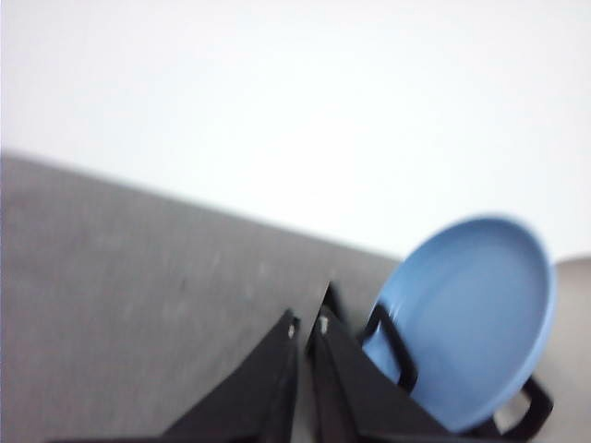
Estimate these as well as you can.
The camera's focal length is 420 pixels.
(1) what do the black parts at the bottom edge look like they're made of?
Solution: They look like black plastic, though the blur makes it hard to be sure.
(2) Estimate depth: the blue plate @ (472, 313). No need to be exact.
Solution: ~37 centimeters
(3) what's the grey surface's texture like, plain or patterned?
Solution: mostly plain, faint mottling
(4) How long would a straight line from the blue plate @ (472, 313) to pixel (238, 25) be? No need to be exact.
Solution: ~53 centimeters
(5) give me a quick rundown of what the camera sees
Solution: A blurry, tilted view of a grey surface with a bright white area behind it. On the right, a round blue plate-like item is tipped up beside some black parts, with more black parts at the bottom edge that look like the gripper.
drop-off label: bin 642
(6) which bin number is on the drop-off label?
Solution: bin 642
